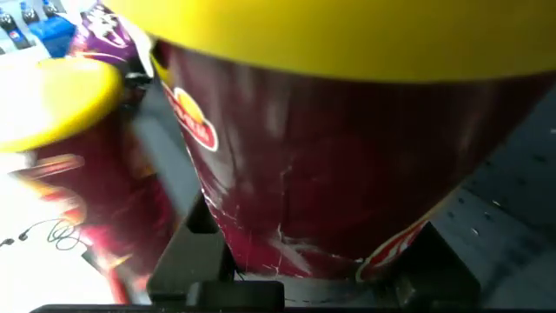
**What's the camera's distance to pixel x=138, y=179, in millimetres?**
Around 172 millimeters

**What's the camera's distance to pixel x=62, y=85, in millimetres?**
Around 142 millimeters

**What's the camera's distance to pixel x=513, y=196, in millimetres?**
Around 256 millimeters

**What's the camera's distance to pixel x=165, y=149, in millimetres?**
Around 431 millimeters

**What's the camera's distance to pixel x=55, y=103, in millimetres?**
Around 133 millimeters

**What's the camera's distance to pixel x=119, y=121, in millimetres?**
Around 147 millimeters

